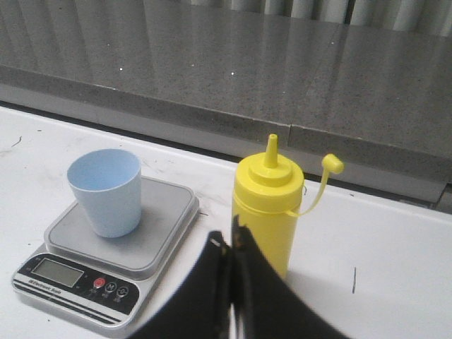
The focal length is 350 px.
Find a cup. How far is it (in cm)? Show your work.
Position in the image: (104, 178)
Edge pixels: (104, 149), (104, 236)
Apparent span = 236 - 149 = 87 px
Physical span ≈ 9.9 cm
Distance from the camera = focal length × physical span / apparent span = 350 × 9.9 / 87 = 39.8 cm
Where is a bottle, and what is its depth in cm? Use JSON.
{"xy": [269, 183], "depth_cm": 29.2}
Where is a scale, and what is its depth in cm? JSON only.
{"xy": [93, 280], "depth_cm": 37.5}
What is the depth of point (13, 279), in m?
0.375
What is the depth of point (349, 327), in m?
0.366
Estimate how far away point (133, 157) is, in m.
0.387
